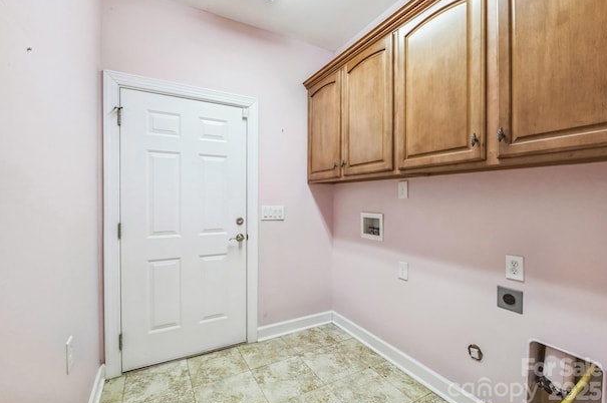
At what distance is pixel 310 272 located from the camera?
2.54 m

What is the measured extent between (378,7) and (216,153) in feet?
5.50

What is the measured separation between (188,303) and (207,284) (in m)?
0.18

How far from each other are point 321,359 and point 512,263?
1.42 meters

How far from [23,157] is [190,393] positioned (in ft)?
5.11

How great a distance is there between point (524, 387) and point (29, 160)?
87.1 inches

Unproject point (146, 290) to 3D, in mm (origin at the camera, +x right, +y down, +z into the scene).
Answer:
(-1113, 631, 1890)

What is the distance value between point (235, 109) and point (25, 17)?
1.41m

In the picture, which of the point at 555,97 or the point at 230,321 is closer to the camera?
the point at 555,97

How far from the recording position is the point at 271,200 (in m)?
2.34

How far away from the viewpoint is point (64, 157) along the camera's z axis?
3.73 feet

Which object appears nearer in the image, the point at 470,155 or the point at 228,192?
the point at 470,155

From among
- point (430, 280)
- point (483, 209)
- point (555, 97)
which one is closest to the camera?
point (555, 97)

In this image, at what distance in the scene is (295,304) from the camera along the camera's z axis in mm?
2456

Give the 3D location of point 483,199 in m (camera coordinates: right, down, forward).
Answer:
(0.97, -0.01, 1.44)

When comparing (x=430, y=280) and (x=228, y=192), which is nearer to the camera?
(x=430, y=280)

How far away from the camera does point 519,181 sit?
1288 mm

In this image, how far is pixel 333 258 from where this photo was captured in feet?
8.64

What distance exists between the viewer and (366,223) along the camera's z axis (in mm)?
2246

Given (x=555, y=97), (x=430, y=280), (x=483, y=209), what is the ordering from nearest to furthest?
(x=555, y=97)
(x=483, y=209)
(x=430, y=280)

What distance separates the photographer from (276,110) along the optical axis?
2362 millimetres

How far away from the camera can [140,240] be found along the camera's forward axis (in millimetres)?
1872

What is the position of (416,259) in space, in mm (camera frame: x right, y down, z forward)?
(764, 390, 1793)
